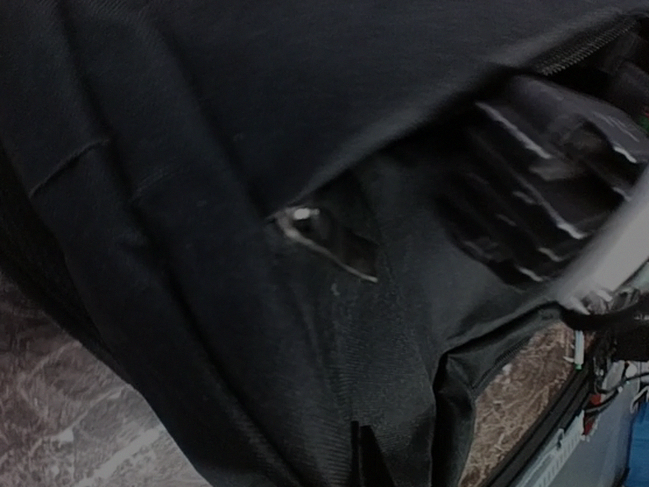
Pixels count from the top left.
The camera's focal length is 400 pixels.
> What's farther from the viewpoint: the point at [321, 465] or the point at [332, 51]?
point at [332, 51]
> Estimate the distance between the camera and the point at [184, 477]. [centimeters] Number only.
16.9
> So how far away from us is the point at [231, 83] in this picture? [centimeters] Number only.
10.5
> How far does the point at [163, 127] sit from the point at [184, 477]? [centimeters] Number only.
16.6
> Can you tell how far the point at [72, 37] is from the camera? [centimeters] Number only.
10.2
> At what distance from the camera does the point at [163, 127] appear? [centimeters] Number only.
10.0
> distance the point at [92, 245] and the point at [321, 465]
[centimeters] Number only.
7.8
